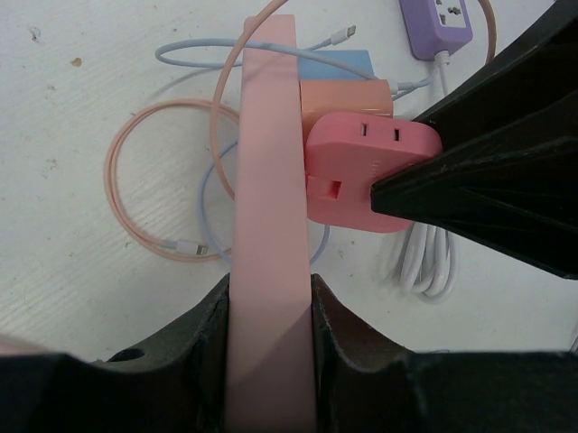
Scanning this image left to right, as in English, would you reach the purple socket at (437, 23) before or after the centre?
After.
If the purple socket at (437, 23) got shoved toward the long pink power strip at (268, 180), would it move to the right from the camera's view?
No.
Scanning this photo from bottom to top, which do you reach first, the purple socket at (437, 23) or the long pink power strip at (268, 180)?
The long pink power strip.
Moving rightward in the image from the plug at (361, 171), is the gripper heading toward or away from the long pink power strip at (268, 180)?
Away from.
